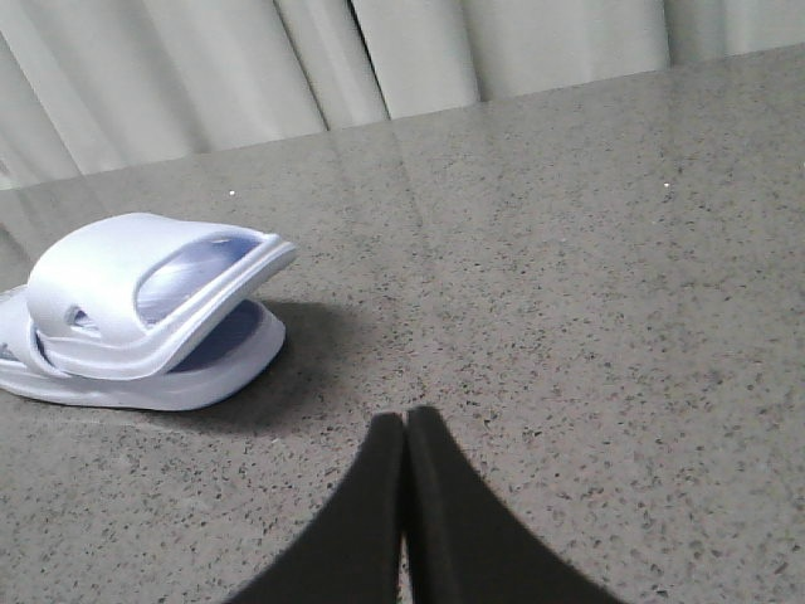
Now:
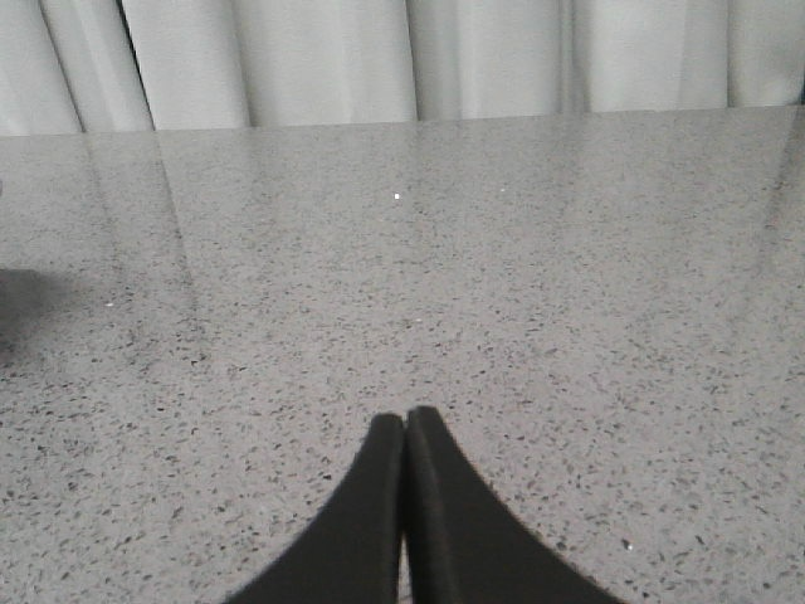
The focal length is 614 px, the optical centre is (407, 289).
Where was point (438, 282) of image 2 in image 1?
[746, 312]
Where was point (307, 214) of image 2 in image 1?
[566, 218]
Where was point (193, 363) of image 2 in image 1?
[487, 420]
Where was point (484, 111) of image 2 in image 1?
[758, 41]
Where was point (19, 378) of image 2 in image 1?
[336, 430]
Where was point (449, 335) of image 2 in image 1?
[777, 394]
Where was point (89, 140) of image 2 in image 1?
[334, 137]
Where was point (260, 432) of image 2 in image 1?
[577, 518]
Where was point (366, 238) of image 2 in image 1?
[641, 248]
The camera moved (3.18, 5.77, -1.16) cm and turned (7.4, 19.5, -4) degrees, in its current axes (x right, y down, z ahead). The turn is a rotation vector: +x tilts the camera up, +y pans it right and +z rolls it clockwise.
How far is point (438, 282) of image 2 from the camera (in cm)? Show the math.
Same point in image 1: (746, 312)
Lens distortion: small
Corrected for the turn = (746, 312) rotated by (-7.4, -19.5, 4) degrees = (507, 400)
Parallax in y = 400 - 282 = 118 px
Pixels from centre = 400 - 289 = 111 px
Depth = (focal length * move down - pixels from centre * move ahead) / parallax = (614 * 5.77 - 111 * (-1.16)) / 118 = (3542.78 - (-128.76)) / 118 = 3671.54 / 118 = 31.1 cm
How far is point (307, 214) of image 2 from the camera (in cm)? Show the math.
Same point in image 1: (566, 218)
Lens distortion: small
Corrected for the turn = (566, 218) rotated by (-7.4, -19.5, 4) degrees = (355, 303)
Parallax in y = 303 - 214 = 89 px
Pixels from centre = 303 - 289 = 14 px
Depth = (focal length * move down - pixels from centre * move ahead) / parallax = (614 * 5.77 - 14 * (-1.16)) / 89 = (3542.78 - (-16.24)) / 89 = 3559.02 / 89 = 40.0 cm
